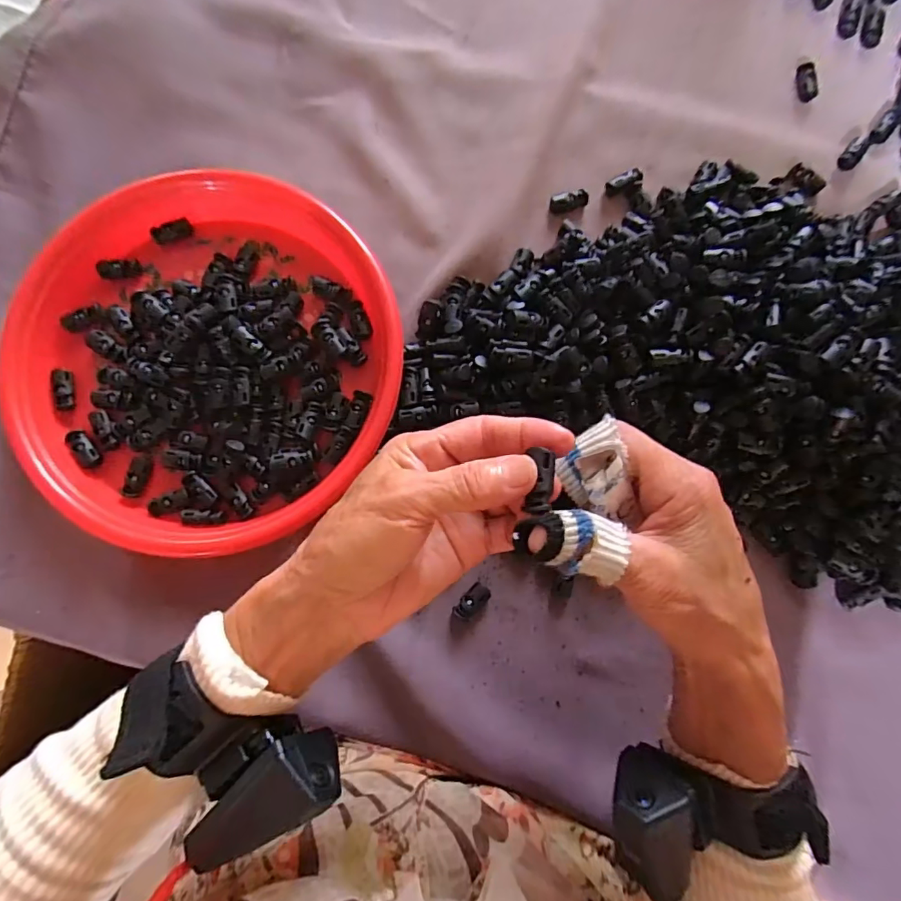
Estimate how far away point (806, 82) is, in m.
0.38
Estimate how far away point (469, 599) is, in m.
0.33
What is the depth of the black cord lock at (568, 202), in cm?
36.6
